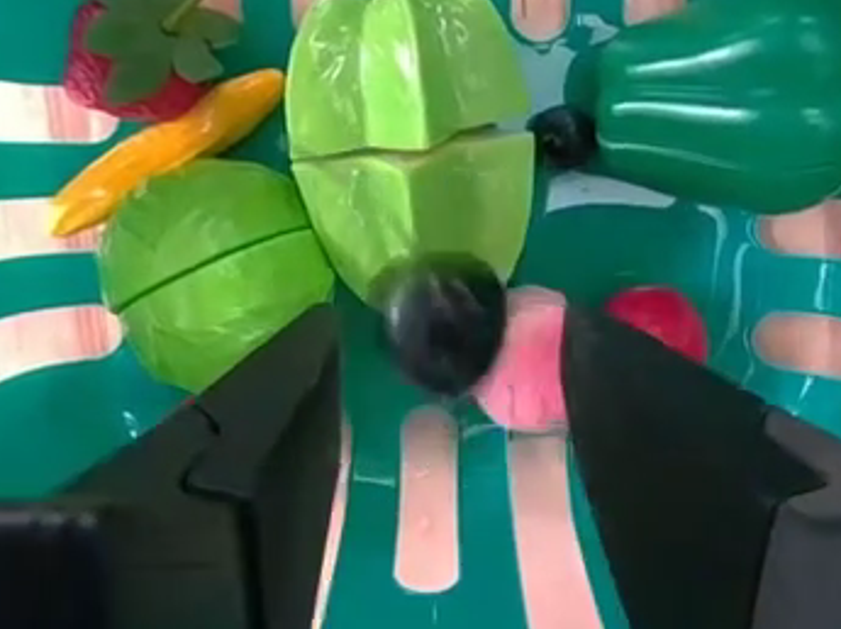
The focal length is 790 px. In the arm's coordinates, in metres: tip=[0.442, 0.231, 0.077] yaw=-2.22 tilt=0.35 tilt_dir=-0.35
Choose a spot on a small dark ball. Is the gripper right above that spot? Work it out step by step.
Small dark ball: at (442, 320)
Spot straight below the gripper: (469, 330)
Gap right in the image ~ -0.004 m
Gap up in the image ~ 0.002 m
Image right, in the arm's axes = (cos(yaw), sin(yaw)) = (cos(-2.22), sin(-2.22)) = (-0.605, -0.797)
Image up, in the arm's axes = (-sin(yaw), cos(yaw)) = (0.797, -0.605)
Move = gap right * image right + gap up * image up = -0.004 * (-0.605, -0.797) + 0.002 * (0.797, -0.605) = (0.004, 0.002) m
New position = tip + move = (0.442, 0.231) + (0.004, 0.002) = (0.446, 0.233) m
Length of the move = sqrt(0.004**2 + 0.002**2) = 0.004 m
Lined up (within 0.02 m)? 0.004 < 0.02, so yes
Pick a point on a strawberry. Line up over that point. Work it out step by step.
Strawberry: at (137, 40)
Spot straight below the gripper: (469, 330)
Gap right in the image ~ -0.072 m
Gap up in the image ~ 0.055 m
Image right, in the arm's axes = (cos(yaw), sin(yaw)) = (cos(-2.22), sin(-2.22)) = (-0.605, -0.797)
Image up, in the arm's axes = (-sin(yaw), cos(yaw)) = (0.797, -0.605)
Move = gap right * image right + gap up * image up = -0.072 * (-0.605, -0.797) + 0.055 * (0.797, -0.605) = (0.087, 0.024) m
New position = tip + move = (0.442, 0.231) + (0.087, 0.024) = (0.529, 0.255) m
Length of the move = sqrt(0.087**2 + 0.024**2) = 0.090 m
Lined up before moving (within 0.02 m)? 0.090 >= 0.02, so no
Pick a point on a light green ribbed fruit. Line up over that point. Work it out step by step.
Light green ribbed fruit: at (415, 127)
Spot straight below the gripper: (469, 330)
Gap right in the image ~ -0.008 m
Gap up in the image ~ 0.033 m
Image right, in the arm's axes = (cos(yaw), sin(yaw)) = (cos(-2.22), sin(-2.22)) = (-0.605, -0.797)
Image up, in the arm's axes = (-sin(yaw), cos(yaw)) = (0.797, -0.605)
Move = gap right * image right + gap up * image up = -0.008 * (-0.605, -0.797) + 0.033 * (0.797, -0.605) = (0.031, -0.014) m
New position = tip + move = (0.442, 0.231) + (0.031, -0.014) = (0.473, 0.217) m
Length of the move = sqrt(0.031**2 + (-0.014)**2) = 0.034 m
Lined up before moving (within 0.02 m)? 0.034 >= 0.02, so no
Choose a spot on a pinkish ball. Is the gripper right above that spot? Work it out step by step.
Pinkish ball: at (530, 366)
Spot straight below the gripper: (469, 330)
Gap right in the image ~ 0.011 m
Gap up in the image ~ -0.009 m
Image right, in the arm's axes = (cos(yaw), sin(yaw)) = (cos(-2.22), sin(-2.22)) = (-0.605, -0.797)
Image up, in the arm's axes = (-sin(yaw), cos(yaw)) = (0.797, -0.605)
Move = gap right * image right + gap up * image up = 0.011 * (-0.605, -0.797) + (-0.009) * (0.797, -0.605) = (-0.014, -0.003) m
New position = tip + move = (0.442, 0.231) + (-0.014, -0.003) = (0.428, 0.228) m
Length of the move = sqrt((-0.014)**2 + (-0.003)**2) = 0.014 m
Lined up (within 0.02 m)? 0.014 < 0.02, so yes
